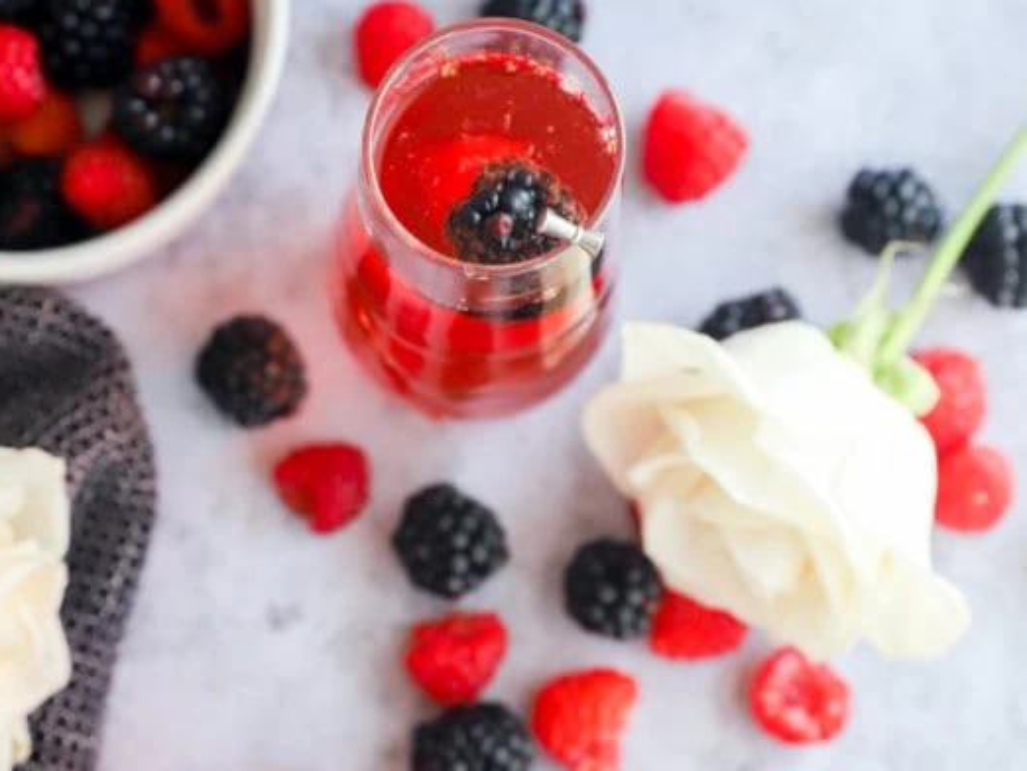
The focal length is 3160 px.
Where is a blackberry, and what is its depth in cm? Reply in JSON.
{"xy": [449, 541], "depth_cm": 57.4}
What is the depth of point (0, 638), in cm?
52.6
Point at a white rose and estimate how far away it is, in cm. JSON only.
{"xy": [778, 488], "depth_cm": 52.4}
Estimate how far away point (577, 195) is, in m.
0.530
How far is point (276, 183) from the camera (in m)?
0.595
